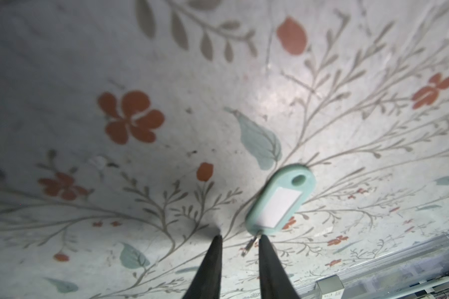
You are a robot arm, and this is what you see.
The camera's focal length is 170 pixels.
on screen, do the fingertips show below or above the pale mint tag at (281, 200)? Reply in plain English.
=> In the shot, the fingertips are below the pale mint tag at (281, 200).
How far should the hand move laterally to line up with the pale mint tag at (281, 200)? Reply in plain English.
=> With respect to the gripper tips, the lateral displacement of the pale mint tag at (281, 200) is 22mm to the right.
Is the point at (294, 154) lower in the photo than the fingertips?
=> No.
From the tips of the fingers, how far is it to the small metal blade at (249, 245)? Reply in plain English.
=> The gap between the jaw tips and the small metal blade at (249, 245) is about 19mm.
